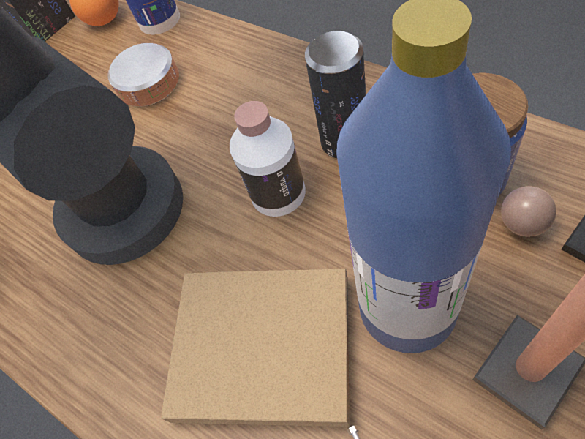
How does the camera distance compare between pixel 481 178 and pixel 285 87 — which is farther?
pixel 285 87

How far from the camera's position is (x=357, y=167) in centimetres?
25.0

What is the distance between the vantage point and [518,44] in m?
1.792

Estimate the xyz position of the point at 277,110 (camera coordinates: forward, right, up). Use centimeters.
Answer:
(60.9, -1.8, 13.0)

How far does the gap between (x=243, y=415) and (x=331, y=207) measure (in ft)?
0.728

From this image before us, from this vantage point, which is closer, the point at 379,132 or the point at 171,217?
the point at 379,132

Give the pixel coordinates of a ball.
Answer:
(529, 211)

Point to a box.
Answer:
(261,349)

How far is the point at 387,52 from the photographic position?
1879mm

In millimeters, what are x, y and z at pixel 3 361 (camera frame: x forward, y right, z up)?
(501, -286, -140)

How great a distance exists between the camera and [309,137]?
58.0cm

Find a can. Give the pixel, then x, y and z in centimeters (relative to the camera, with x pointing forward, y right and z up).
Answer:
(143, 74), at (62.8, -18.4, 17.9)

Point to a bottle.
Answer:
(267, 160)

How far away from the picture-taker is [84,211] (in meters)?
0.495

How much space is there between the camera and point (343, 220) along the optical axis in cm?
51.8

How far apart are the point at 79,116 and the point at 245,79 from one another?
0.288 m

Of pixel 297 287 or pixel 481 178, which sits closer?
pixel 481 178

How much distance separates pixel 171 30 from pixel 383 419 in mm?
583

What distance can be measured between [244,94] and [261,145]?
8.05 inches

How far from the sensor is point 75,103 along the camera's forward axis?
38.7cm

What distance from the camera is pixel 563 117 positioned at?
1.607 meters
